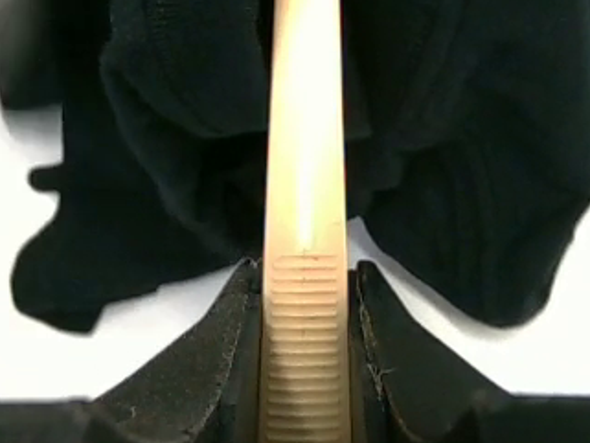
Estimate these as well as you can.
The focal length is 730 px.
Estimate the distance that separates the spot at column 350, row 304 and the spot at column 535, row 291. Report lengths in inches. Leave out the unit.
5.6
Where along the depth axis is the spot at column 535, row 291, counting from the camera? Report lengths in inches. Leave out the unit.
9.5
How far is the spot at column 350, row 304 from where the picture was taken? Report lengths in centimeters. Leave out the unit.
11.9
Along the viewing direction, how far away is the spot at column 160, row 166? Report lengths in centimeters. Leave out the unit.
17.6
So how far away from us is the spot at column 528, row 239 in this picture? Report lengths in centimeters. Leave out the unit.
23.2
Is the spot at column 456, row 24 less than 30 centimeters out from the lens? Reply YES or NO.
YES
